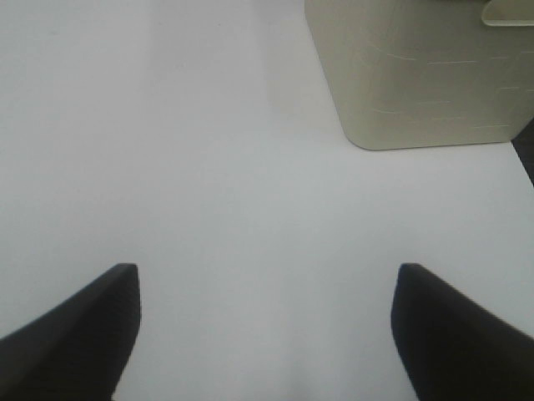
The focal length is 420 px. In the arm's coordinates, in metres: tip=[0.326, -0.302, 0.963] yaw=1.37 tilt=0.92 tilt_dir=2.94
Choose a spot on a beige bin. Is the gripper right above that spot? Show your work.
Beige bin: pixel (417, 70)
Spot straight below the gripper: (259, 388)
Error right in the image ≈ 0.135 m
Error up in the image ≈ 0.237 m
Image right, in the arm's axes = (cos(yaw), sin(yaw)) = (cos(1.37), sin(1.37)) = (0.199, 0.980)
Image up, in the arm's axes = (-sin(yaw), cos(yaw)) = (-0.980, 0.199)
Move = error right × image right + error up × image up = 0.135 × (0.199, 0.980) + 0.237 × (-0.980, 0.199) = (-0.205, 0.179) m
Target = tip + move = (0.326, -0.302) + (-0.205, 0.179) = (0.121, -0.123) m
Distance to move = √((-0.205)² + 0.179²) = 0.272 m
Lined up (within 0.02 m)? 0.272 ≥ 0.02, so no
